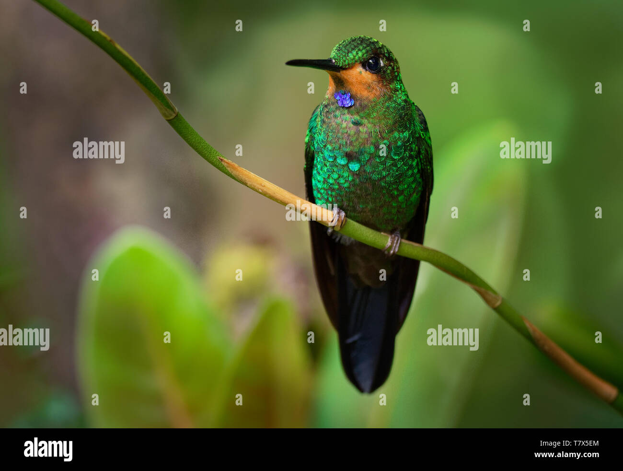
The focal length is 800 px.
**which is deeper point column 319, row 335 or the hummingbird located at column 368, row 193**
point column 319, row 335

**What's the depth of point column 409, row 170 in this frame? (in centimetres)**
24.5

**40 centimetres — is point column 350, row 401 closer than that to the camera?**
Yes

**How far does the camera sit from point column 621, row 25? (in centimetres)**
30.2

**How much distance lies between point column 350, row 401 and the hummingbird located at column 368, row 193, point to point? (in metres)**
0.068

